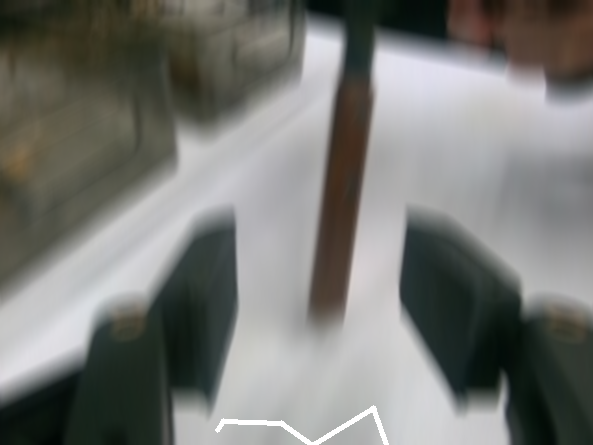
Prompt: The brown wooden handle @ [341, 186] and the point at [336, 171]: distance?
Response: About 0.6 cm

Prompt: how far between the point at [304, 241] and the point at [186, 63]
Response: About 14.6 cm

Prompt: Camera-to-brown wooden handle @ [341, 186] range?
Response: About 14.9 cm

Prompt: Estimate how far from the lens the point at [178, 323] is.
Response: About 7.1 cm

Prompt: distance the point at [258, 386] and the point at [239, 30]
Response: About 23.5 cm

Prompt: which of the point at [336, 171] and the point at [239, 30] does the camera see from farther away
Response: The point at [239, 30]

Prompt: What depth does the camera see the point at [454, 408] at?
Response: About 16.5 cm

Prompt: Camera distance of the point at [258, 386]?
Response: About 16.4 cm

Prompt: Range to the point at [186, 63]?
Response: About 26.6 cm

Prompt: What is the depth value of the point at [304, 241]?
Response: About 22.6 cm

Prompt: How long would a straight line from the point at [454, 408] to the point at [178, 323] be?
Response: About 14.0 cm

